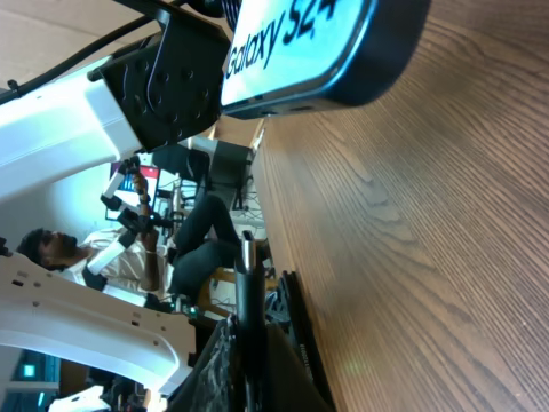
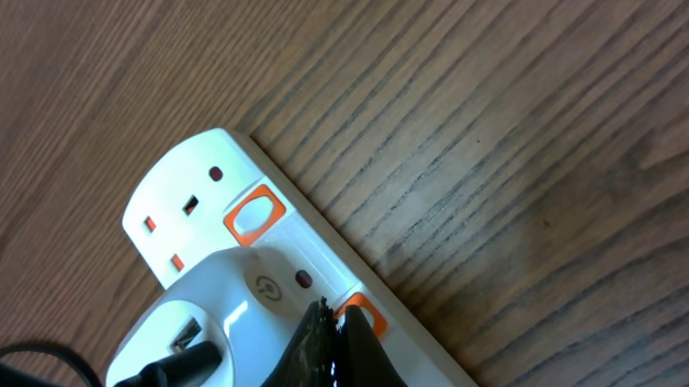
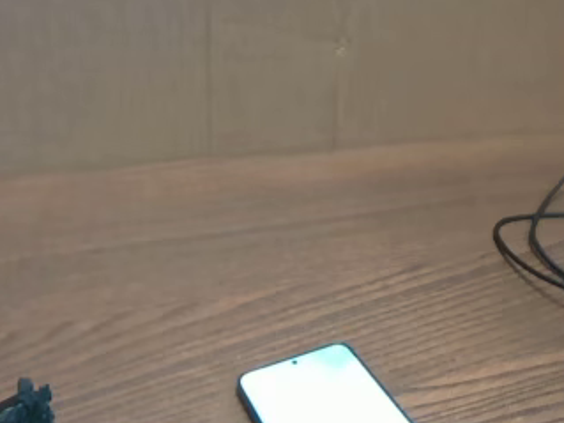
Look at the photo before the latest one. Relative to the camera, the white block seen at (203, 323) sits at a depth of 9.5 cm.
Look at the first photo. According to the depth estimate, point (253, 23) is 8.3 cm from the camera.
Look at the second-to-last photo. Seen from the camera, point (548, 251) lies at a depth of 11.8 cm.
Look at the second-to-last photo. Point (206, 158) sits 14.0 cm from the camera.
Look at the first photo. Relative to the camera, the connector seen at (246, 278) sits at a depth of 8.3 cm.
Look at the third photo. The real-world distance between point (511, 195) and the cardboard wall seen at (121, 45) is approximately 41.9 cm.
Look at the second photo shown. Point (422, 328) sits 12.7 cm from the camera.
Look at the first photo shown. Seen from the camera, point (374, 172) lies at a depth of 40.7 cm.
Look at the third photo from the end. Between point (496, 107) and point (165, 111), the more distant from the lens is point (496, 107).
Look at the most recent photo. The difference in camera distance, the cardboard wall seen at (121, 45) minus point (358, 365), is 22.6 cm.
